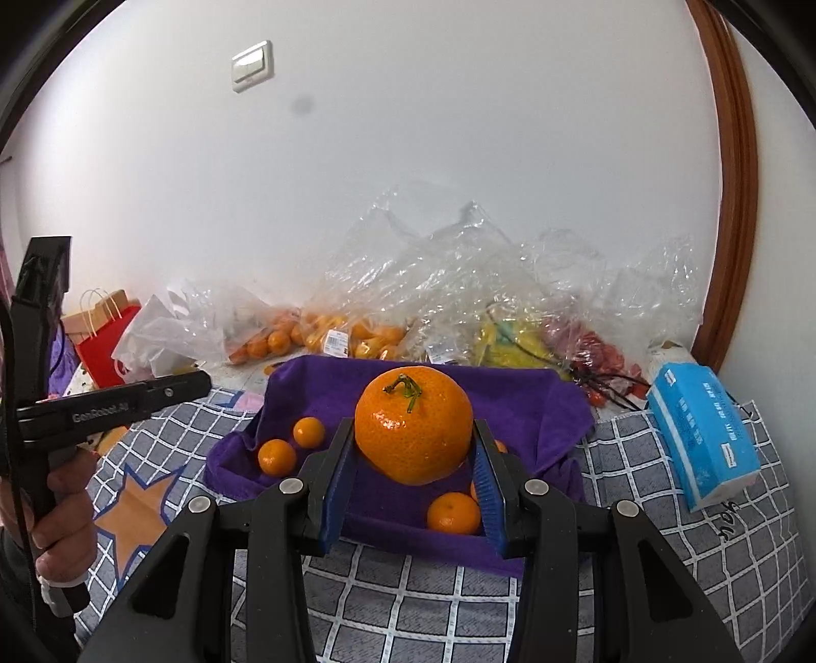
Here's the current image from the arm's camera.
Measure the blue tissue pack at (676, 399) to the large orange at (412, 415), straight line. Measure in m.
around 0.302 m
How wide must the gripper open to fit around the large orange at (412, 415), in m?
around 0.041 m
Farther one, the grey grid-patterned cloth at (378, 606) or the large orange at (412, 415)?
the grey grid-patterned cloth
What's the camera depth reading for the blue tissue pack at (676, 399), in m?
around 0.235 m
